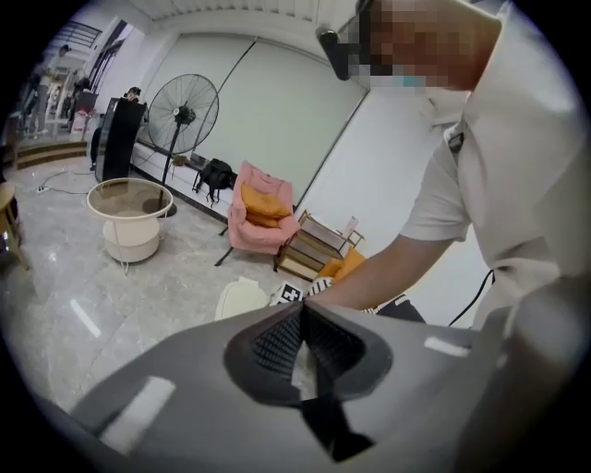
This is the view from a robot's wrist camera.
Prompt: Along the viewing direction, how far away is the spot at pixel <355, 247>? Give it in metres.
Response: 1.57

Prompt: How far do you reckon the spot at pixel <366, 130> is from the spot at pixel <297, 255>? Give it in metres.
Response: 1.75

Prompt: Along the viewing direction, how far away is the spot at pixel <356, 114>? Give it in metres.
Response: 1.27

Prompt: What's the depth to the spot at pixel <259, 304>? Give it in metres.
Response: 0.62

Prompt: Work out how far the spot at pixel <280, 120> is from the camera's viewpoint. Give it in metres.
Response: 1.46

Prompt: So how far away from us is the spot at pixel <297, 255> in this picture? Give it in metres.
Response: 1.72

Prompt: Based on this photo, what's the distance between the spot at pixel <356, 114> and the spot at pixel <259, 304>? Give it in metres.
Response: 2.10

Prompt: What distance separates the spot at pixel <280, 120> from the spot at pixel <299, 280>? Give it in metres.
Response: 2.00

